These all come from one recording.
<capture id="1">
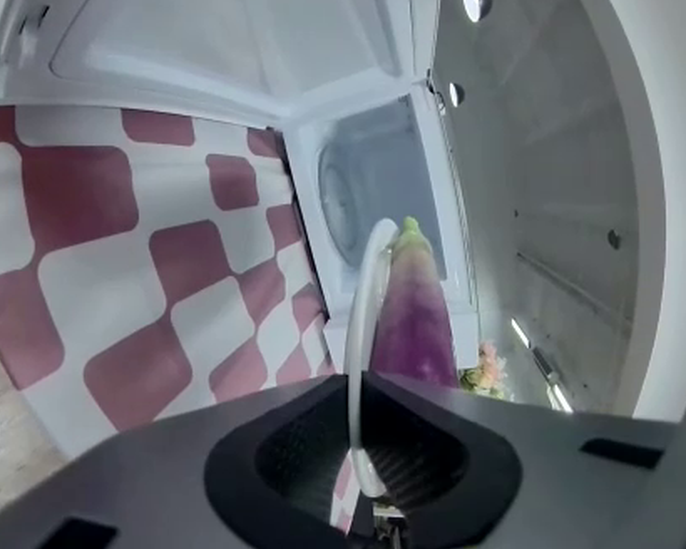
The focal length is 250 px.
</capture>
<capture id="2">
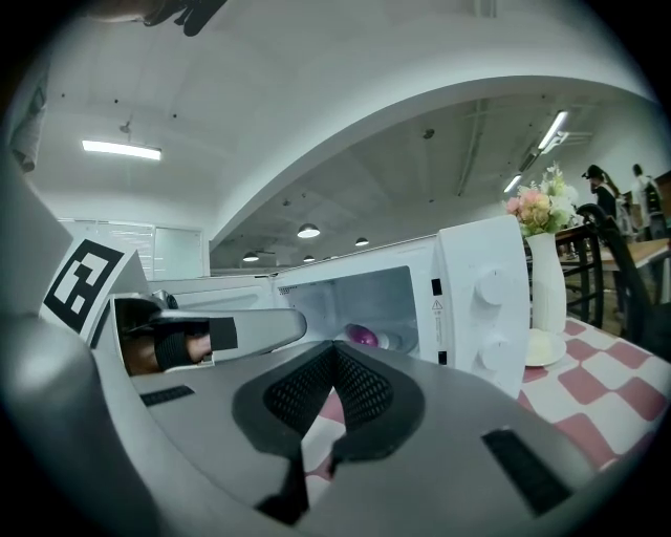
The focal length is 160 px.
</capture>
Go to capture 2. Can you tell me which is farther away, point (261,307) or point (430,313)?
point (261,307)
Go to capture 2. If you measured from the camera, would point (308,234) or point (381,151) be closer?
point (381,151)
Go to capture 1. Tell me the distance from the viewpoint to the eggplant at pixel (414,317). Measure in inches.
4.9
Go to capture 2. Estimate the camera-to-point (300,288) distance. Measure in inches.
16.4
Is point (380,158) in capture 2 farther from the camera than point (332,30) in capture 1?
yes
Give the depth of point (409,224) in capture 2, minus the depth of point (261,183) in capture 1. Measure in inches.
177.7
